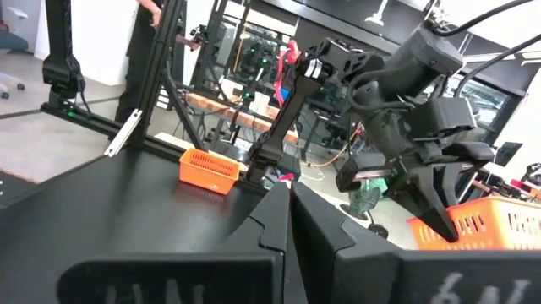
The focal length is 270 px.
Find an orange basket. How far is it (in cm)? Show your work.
Pixel: (209, 171)
Endpoints: (180, 161), (236, 180)
Apparent span = sqrt((236 - 180)**2 + (180 - 161)**2) = 59 px
True span ~ 14.6 cm
Depth = focal length * true span / apparent span = 270 * 14.6 / 59 = 66.8 cm
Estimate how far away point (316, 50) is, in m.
0.589
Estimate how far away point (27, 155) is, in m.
1.912
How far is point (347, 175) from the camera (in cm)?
29.8
